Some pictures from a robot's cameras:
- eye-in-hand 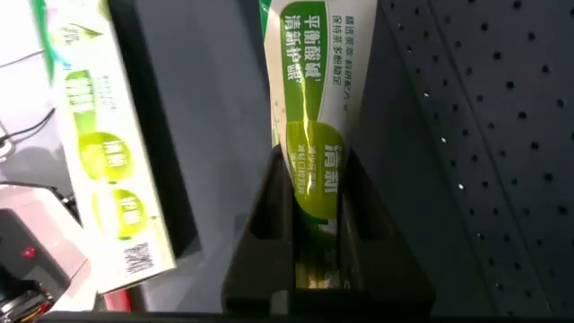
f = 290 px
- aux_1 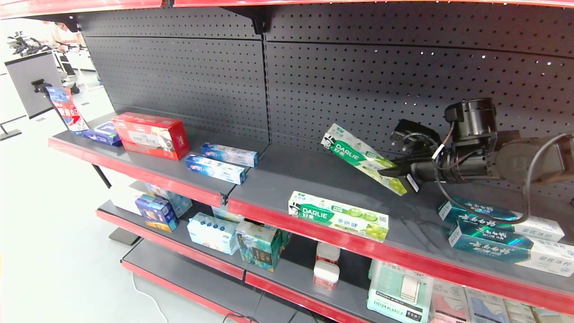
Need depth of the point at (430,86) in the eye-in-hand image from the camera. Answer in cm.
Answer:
about 29.1 cm
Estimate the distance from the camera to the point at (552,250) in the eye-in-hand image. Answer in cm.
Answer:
about 23.2 cm
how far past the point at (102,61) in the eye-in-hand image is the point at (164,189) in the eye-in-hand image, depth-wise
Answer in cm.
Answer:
about 4.9 cm
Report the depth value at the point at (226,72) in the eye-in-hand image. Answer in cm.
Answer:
about 25.5 cm
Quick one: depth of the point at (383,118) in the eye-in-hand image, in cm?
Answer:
about 29.6 cm
